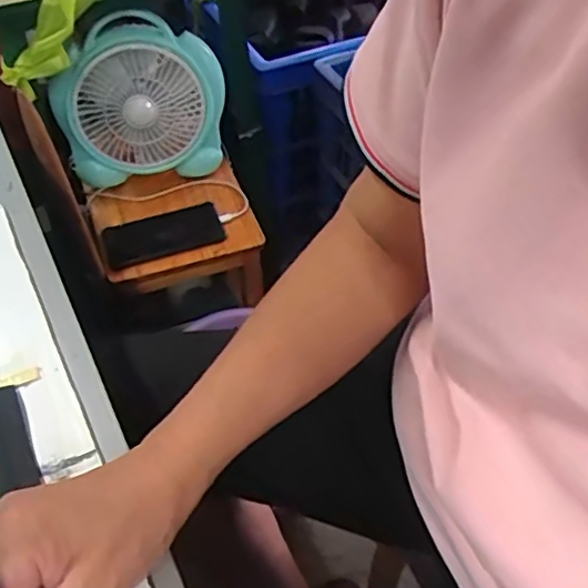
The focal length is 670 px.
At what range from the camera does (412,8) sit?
0.30 metres

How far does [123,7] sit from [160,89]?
0.385ft

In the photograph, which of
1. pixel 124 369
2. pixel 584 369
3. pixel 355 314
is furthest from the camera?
pixel 124 369

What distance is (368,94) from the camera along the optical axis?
348mm

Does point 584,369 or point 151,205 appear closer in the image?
point 584,369

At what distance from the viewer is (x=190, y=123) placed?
946 millimetres

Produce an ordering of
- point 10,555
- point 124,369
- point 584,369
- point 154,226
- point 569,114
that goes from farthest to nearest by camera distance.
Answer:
point 154,226 → point 124,369 → point 10,555 → point 584,369 → point 569,114

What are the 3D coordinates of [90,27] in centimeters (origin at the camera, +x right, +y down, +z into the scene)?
(-26.4, -34.5, 83.2)

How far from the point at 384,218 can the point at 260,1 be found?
1061 millimetres

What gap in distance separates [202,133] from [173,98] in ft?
0.24

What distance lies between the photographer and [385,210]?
0.40m

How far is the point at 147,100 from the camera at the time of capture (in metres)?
0.90

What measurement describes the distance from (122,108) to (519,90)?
0.76 meters

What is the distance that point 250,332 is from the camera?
0.40 m

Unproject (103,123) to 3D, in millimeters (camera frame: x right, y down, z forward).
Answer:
(-267, -239, 910)

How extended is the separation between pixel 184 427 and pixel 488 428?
15.3 centimetres

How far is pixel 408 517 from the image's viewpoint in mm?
545

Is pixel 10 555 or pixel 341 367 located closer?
pixel 10 555

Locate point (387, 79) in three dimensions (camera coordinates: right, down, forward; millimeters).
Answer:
(47, -109, 334)

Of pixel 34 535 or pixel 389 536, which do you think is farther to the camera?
pixel 389 536

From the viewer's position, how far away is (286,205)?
1.30m

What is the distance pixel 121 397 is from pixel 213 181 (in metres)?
0.56

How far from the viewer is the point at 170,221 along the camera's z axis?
95.7 centimetres
